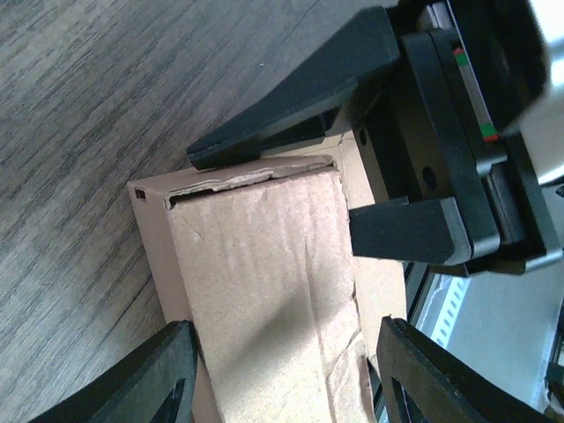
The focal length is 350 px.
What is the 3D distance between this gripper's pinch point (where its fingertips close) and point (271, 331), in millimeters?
6

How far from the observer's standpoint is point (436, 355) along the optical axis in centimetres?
7.0

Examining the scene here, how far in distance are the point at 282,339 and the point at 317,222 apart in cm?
3.6

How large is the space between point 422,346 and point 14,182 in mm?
157

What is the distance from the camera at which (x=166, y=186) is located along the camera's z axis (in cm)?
9.9

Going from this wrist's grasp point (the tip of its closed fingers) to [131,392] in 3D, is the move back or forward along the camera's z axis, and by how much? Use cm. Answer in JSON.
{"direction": "back", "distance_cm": 3.4}

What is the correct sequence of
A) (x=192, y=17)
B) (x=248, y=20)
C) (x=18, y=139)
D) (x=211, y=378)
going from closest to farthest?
(x=211, y=378), (x=18, y=139), (x=192, y=17), (x=248, y=20)

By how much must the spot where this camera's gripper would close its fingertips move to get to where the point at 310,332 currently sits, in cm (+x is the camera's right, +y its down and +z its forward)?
(0.7, 0.1, 0.9)

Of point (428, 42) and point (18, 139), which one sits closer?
point (428, 42)

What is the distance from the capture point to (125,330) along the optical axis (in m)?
0.17

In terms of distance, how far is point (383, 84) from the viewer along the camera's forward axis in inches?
4.47

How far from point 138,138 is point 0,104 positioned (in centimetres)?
5.2

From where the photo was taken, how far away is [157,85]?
17.0 centimetres

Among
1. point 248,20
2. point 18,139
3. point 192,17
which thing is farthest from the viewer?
point 248,20

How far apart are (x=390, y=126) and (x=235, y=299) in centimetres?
9.5

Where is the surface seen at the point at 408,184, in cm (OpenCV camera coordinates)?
(5.0, -1.2, 14.0)

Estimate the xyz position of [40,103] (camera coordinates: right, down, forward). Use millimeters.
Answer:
(-101, -46, 141)

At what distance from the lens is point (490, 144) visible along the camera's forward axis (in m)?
0.10

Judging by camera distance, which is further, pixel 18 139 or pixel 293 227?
pixel 18 139

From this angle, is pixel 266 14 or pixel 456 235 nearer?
pixel 456 235

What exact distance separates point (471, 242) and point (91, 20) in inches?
6.92

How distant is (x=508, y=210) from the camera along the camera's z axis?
0.10 m

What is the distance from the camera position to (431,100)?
3.84 inches

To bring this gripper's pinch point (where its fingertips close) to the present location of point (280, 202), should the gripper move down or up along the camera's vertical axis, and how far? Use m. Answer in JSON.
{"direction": "up", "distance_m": 0.038}

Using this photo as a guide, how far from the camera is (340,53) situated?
4.05 inches

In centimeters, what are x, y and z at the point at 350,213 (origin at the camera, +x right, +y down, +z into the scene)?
(2.1, 0.0, 11.0)

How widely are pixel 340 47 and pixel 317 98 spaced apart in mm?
16
